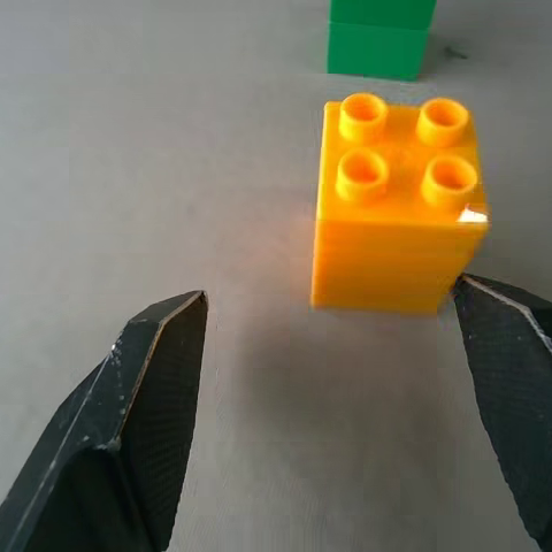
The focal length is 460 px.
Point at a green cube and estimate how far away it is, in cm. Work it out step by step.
Pixel: (385, 52)
Edges: (329, 46), (422, 56)
Size in the image = √((422 - 329)² + (56 - 46)²) = 94 px
True size ≈ 2.9 cm
Depth = focal length · true size / size in the image = 460 · 2.9 / 94 = 14.2 cm
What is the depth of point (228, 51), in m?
0.16
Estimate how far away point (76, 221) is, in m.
0.13
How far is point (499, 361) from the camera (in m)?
0.08
